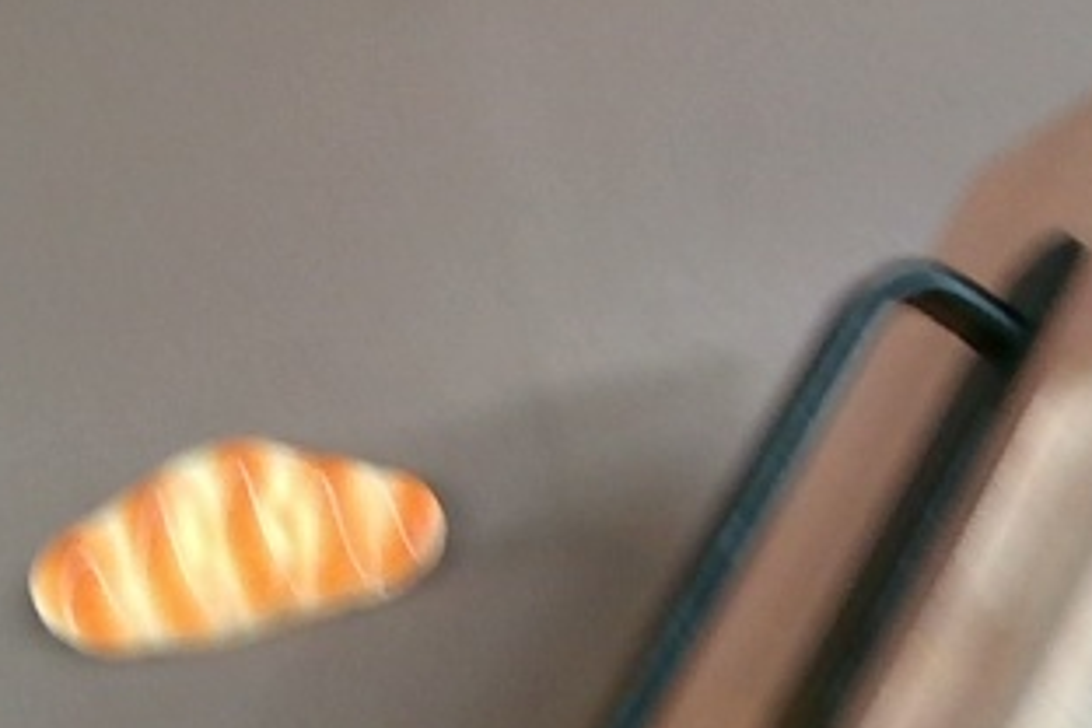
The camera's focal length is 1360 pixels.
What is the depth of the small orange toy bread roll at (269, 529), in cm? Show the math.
Physical size ≈ 13.2 cm
Opposite edges: (33, 600), (425, 484)
Size in pixels = √((425 - 33)² + (600 - 484)²) = 409 px
Distance from the camera = focal length × physical size / size in pixels = 1360 × 13.2 / 409 = 43.9 cm
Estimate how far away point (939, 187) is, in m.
0.554
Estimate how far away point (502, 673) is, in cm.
48.3
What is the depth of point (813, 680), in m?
0.239
